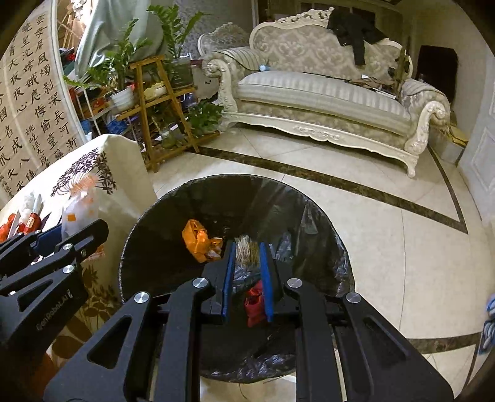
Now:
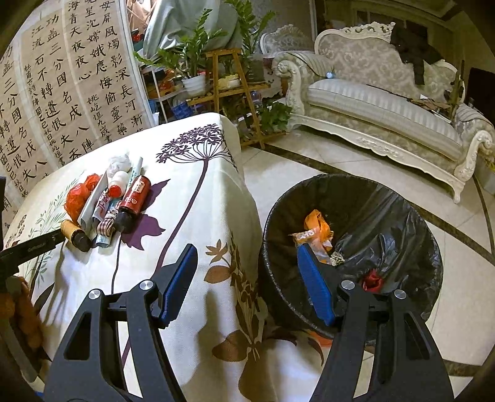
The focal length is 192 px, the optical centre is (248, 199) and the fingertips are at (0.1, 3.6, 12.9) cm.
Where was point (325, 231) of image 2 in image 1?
[203, 242]
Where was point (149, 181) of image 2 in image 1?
[38, 216]
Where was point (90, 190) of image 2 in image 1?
[9, 228]
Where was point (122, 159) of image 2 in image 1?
[29, 197]
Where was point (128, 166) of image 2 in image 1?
[34, 202]
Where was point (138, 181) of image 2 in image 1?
[30, 218]
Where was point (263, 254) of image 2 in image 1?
[119, 274]
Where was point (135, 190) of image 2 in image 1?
[27, 226]
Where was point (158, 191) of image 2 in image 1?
[43, 224]
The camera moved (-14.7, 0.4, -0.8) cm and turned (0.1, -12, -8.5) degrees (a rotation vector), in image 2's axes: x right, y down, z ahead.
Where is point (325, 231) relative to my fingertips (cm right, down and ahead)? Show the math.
In image 1: (203, 242)
Lens distortion: too large to triangulate
Estimated depth ≈ 30.6 cm
Right of the camera ≈ 13.2 cm
Down from the camera ≈ 5.5 cm
From the fingertips = (right, down, depth) - fingertips = (13.2, 5.5, 30.6) - (0.1, 3.6, 12.9) = (13.1, 1.9, 17.7) cm
Between the fingers? no
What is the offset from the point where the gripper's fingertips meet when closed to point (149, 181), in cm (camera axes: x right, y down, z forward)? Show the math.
In image 1: (38, 216)
Lens distortion: too large to triangulate
Estimated depth ≈ 21.4 cm
Right of the camera ≈ -12.2 cm
Down from the camera ≈ -2.3 cm
From the fingertips = (right, down, depth) - fingertips = (-12.2, -2.3, 21.4) - (0.1, 3.6, 12.9) = (-12.3, -5.9, 8.5) cm
Between the fingers? no
